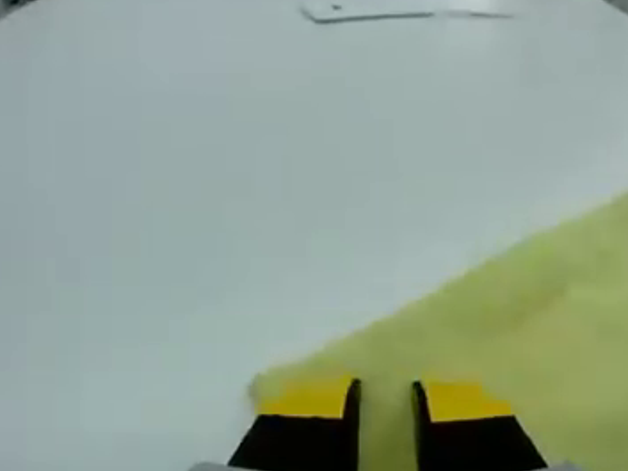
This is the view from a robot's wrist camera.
(1) Which one is less deep in the scene, the surface at [493, 175] or the surface at [123, 98]?
[A] the surface at [493, 175] [B] the surface at [123, 98]
Solution: [A] the surface at [493, 175]
(2) Which one is less deep in the scene, the surface at [410, 239] or the surface at [121, 82]?
[A] the surface at [121, 82] [B] the surface at [410, 239]
Solution: [B] the surface at [410, 239]
(3) Which one is less deep in the scene, the surface at [258, 118] or the surface at [516, 41]?
[A] the surface at [516, 41] [B] the surface at [258, 118]
Solution: [B] the surface at [258, 118]
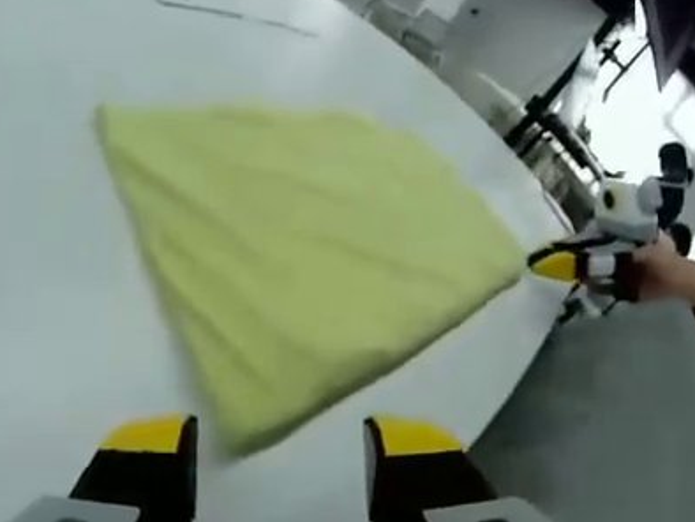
(4) Which one is less deep in the scene, the surface at [228, 235] or the surface at [360, 492]?
[A] the surface at [228, 235] [B] the surface at [360, 492]
Solution: [B] the surface at [360, 492]
(5) Which one is less deep in the scene, the surface at [517, 20] or the surface at [244, 348]?
[A] the surface at [244, 348] [B] the surface at [517, 20]
Solution: [A] the surface at [244, 348]
(6) Which one is less deep in the scene, the surface at [13, 447] or the surface at [283, 341]?
[A] the surface at [283, 341] [B] the surface at [13, 447]
Solution: [B] the surface at [13, 447]
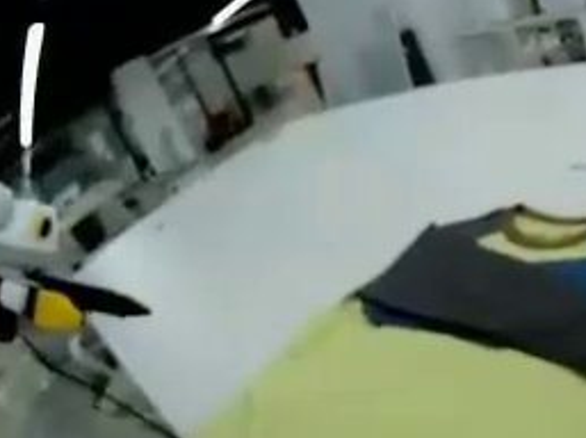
(7) Which one is less deep in the scene, the surface at [254, 183] or the surface at [290, 420]?
[A] the surface at [254, 183] [B] the surface at [290, 420]
Solution: [B] the surface at [290, 420]
(8) Which one is less deep in the scene, the surface at [106, 322] or the surface at [534, 122]?
[A] the surface at [534, 122] [B] the surface at [106, 322]
Solution: [A] the surface at [534, 122]
(9) Which one is less deep in the scene, the surface at [176, 138] or the surface at [174, 240]?
[A] the surface at [176, 138] [B] the surface at [174, 240]
Solution: [B] the surface at [174, 240]
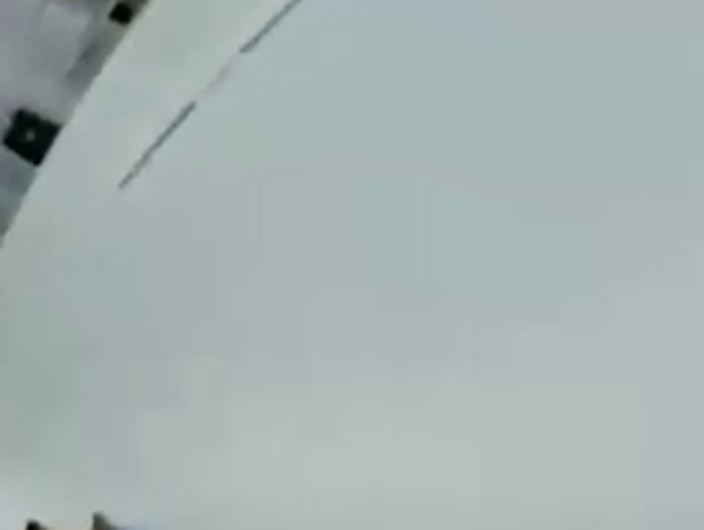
(10) Which one is less deep in the scene, the surface at [611, 216] or the surface at [346, 442]?
[A] the surface at [346, 442] [B] the surface at [611, 216]
Solution: [B] the surface at [611, 216]
(11) Which one is less deep in the scene, the surface at [157, 507] or the surface at [616, 352]?
[A] the surface at [616, 352] [B] the surface at [157, 507]
Solution: [A] the surface at [616, 352]
(12) Which one is less deep in the scene, the surface at [468, 222] or the surface at [570, 471]?
[A] the surface at [570, 471] [B] the surface at [468, 222]
Solution: [A] the surface at [570, 471]
